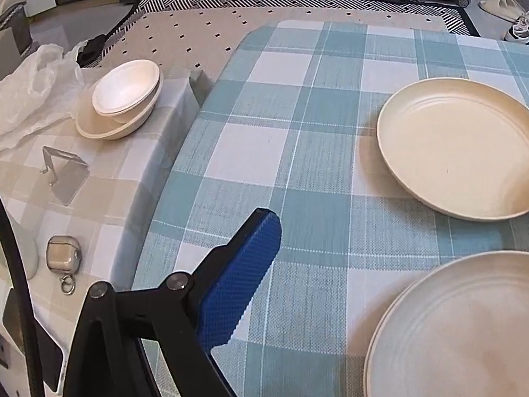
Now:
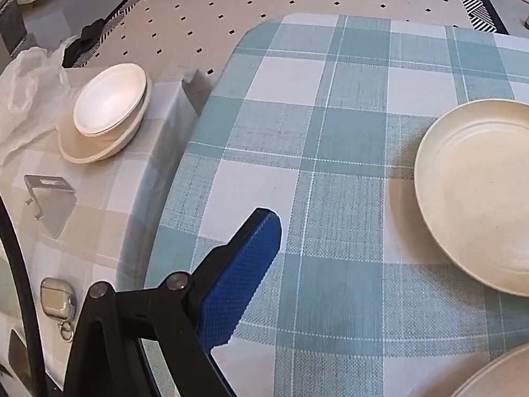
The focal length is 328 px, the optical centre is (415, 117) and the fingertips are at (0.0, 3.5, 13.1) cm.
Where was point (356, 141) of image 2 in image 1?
[335, 110]
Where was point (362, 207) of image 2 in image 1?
[337, 155]
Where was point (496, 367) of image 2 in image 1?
[443, 270]
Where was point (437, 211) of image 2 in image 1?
[399, 159]
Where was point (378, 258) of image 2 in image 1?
[348, 191]
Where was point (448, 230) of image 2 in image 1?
[407, 171]
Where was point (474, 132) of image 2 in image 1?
[432, 103]
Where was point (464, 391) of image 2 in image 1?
[413, 287]
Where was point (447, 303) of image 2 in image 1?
[405, 227]
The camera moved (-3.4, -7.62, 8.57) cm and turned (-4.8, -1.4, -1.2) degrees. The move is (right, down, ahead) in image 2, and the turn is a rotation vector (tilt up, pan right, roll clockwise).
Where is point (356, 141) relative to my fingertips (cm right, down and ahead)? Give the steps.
Same point in image 1: (335, 110)
Lens distortion: small
With the camera's turn undone = (335, 110) rotated by (4.8, 1.4, 1.2) degrees = (343, 81)
Shift in y = 81 − 141 = -60 px
Pixels from centre = 81 − 117 = -36 px
Depth = (focal length × move down − pixels from centre × move ahead) ÷ shift = (328 × (-7.62) − (-36) × 8.57) ÷ (-60) = (-2499.36 − (-308.52)) ÷ (-60) = -2190.84 ÷ (-60) = 36.5 cm
Right of the camera = (x − centre x) × depth ÷ focal length = (356 − 415) × 36.5 ÷ 328 = -6.6 cm
Down from the camera = (y − centre y) × depth ÷ focal length = (141 − 117) × 36.5 ÷ 328 = 2.7 cm
Offset = (right, down, depth) − fingertips = (-6.6, 2.7, 36.5) − (0.0, 3.5, 13.1) = (-6.6, -0.8, 23.4) cm
Between the fingers? no
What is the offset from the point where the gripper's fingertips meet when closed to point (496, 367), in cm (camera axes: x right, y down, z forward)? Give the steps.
Same point in image 1: (443, 270)
Lens distortion: too large to triangulate
Estimated depth ≈ 18.9 cm
Right of the camera ≈ 6.2 cm
Down from the camera ≈ 19.0 cm
Offset = (right, down, depth) − fingertips = (6.2, 19.0, 18.9) − (0.0, 3.5, 13.1) = (6.2, 15.5, 5.8) cm
Between the fingers? no
